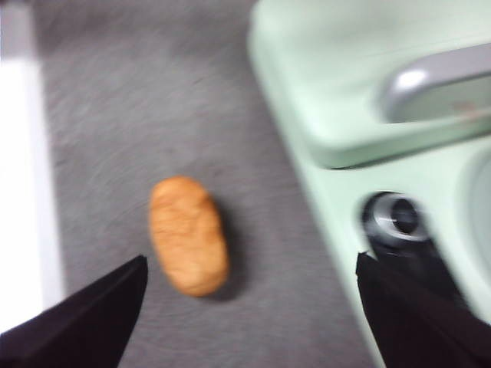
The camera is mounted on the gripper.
What's the sideways correction so the jaws line up with the potato in cm? Round it. Return JSON. Positive means right.
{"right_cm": -4}
How far is the potato beyond where the jaws currently end, along the gripper axis in cm? Round it. Return JSON.
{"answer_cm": 11}
